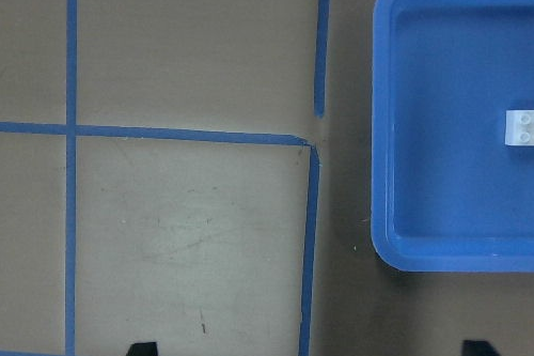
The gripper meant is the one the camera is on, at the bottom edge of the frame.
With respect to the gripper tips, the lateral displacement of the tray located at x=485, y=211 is 188mm to the right.
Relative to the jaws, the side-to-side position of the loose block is 214mm to the right.
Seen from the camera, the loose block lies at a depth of 445mm.
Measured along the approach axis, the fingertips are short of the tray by 317mm.
